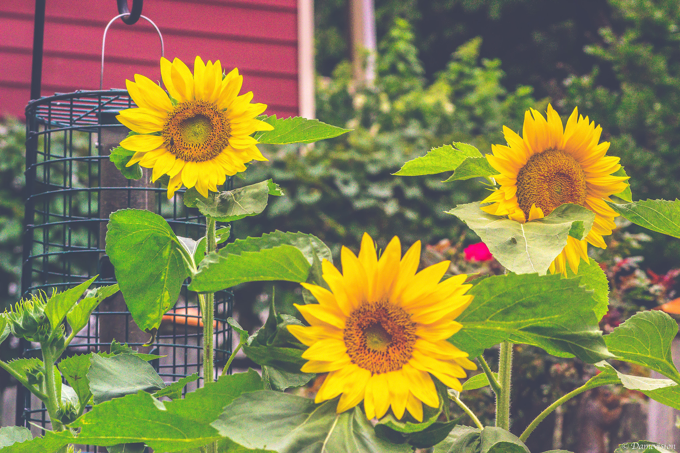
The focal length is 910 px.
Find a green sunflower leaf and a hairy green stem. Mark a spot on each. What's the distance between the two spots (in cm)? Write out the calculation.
Green sunflower leaf: at (533, 317), depth ~ 83.5 cm
Hairy green stem: at (504, 386), depth ~ 95.2 cm
Offset in the image plane ~ 8.4 cm
Depth offset = 95.2 - 83.5 = 11.7 cm
Total distance = sqrt(offset in the image plane**2 + depth offset**2) = sqrt(8.4**2 + 11.7**2) = 14.4 cm
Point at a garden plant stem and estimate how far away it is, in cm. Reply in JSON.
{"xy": [208, 311], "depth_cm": 96.3}
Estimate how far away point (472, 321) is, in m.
0.851
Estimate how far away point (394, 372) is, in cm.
81.7
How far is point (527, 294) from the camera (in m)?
0.832
